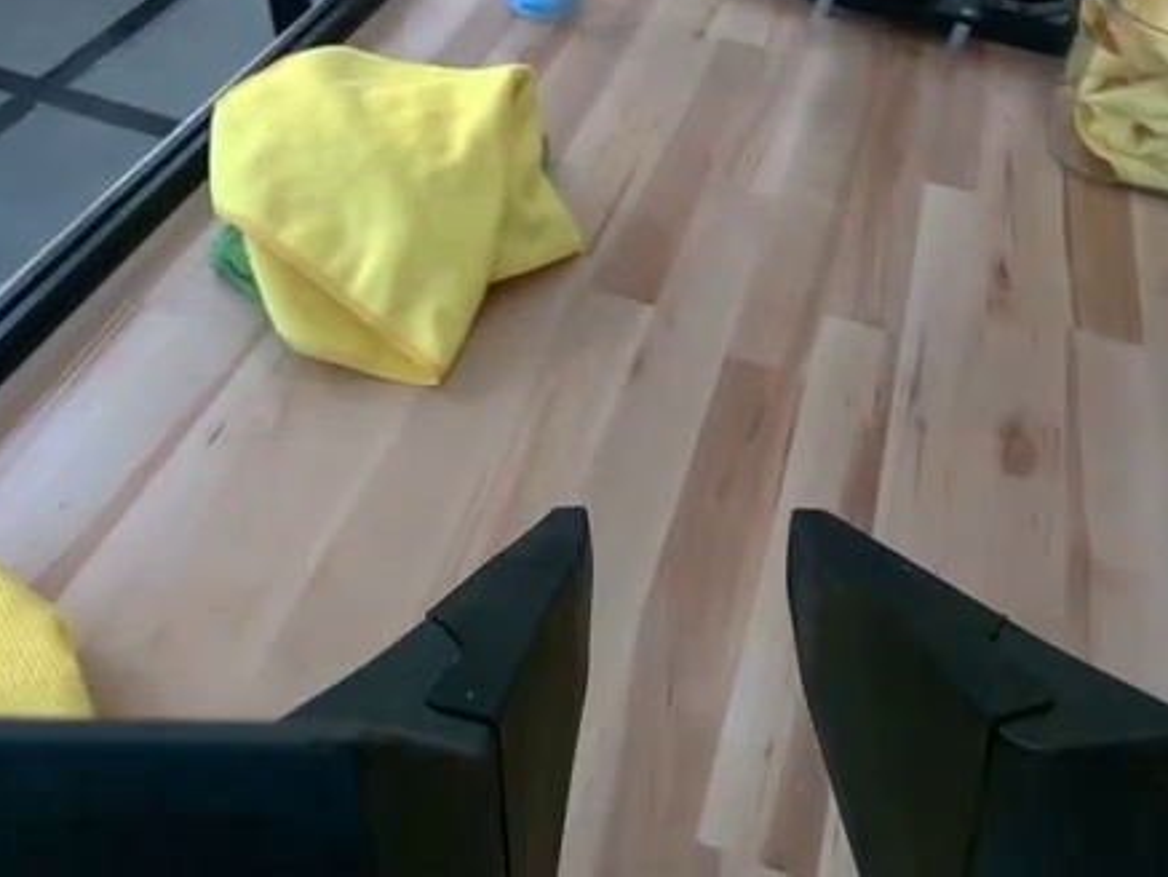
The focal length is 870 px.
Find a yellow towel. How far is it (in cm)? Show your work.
Pixel: (386, 196)
Edge pixels: (251, 253), (540, 166)
Apparent span = sqrt((540 - 251)^2 + (253 - 166)^2) = 302 px
True span: about 15.7 cm
Distance = focal length * true span / apparent span = 870 * 15.7 / 302 = 45.2 cm
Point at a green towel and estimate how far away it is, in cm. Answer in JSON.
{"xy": [231, 263], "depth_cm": 42.9}
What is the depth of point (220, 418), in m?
0.405
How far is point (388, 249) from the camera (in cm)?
41.4
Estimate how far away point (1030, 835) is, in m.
0.057
